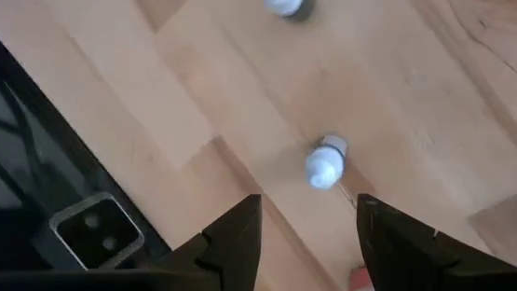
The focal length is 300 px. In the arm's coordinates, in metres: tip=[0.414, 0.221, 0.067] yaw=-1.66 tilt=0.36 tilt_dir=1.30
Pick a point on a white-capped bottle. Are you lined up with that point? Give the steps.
White-capped bottle: at (326, 165)
Spot straight below the gripper: (326, 181)
Gap right in the image ≈ -0.002 m
Gap up in the image ≈ 0.006 m
Image right, in the arm's axes = (cos(yaw), sin(yaw)) = (cos(-1.66), sin(-1.66)) = (-0.089, -0.996)
Image up, in the arm's axes = (-sin(yaw), cos(yaw)) = (0.996, -0.089)
Move = gap right * image right + gap up * image up = -0.002 * (-0.089, -0.996) + 0.006 * (0.996, -0.089) = (0.006, 0.001) m
New position = tip + move = (0.414, 0.221) + (0.006, 0.001) = (0.420, 0.222) m
Distance to move = sqrt(0.006^2 + 0.001^2) = 0.006 m
Lined up (within 0.02 m)? 0.006 < 0.02, so yes
